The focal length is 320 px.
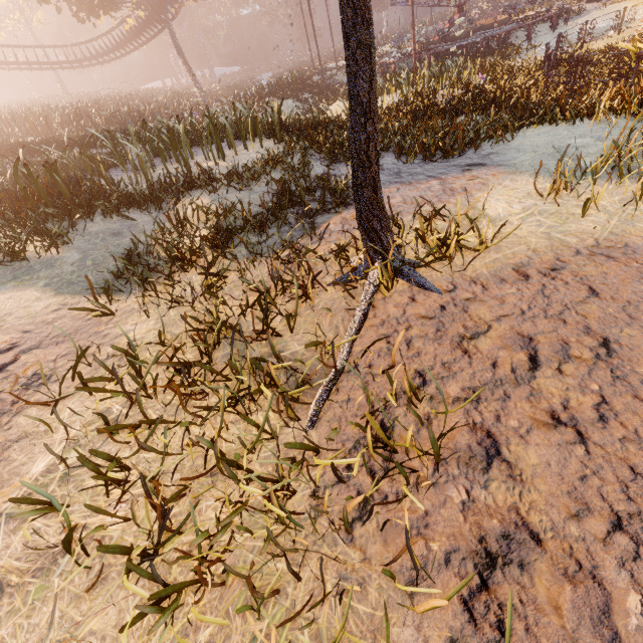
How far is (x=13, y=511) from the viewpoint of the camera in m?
1.81

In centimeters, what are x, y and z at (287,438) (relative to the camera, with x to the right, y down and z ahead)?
(-21, 73, 202)

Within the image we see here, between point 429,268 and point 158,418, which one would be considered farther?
point 429,268

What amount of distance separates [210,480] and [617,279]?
3206mm

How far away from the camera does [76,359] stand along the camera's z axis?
2.51 m

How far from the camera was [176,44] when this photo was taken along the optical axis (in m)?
28.3

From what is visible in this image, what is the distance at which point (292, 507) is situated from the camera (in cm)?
167

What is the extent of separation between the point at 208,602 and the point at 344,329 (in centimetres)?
187

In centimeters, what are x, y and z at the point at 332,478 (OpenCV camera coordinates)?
(6, 87, 179)

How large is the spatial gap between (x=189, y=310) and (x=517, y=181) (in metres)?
4.18

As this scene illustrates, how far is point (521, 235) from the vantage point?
3.15m

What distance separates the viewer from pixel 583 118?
16.5 ft

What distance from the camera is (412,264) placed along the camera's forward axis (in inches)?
124

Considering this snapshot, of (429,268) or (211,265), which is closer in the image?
(429,268)

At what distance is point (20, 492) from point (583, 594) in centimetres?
288

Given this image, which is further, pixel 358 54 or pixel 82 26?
pixel 82 26

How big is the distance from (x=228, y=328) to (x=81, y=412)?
1.19 m

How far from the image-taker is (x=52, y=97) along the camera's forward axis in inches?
1791

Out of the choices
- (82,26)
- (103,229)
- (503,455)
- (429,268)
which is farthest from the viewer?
(82,26)

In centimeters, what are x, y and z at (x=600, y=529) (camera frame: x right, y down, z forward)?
(122, 91, 141)

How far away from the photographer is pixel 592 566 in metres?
1.33

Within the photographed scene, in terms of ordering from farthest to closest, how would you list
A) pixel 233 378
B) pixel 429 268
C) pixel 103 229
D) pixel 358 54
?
pixel 103 229
pixel 429 268
pixel 233 378
pixel 358 54

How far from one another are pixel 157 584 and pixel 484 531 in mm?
1548
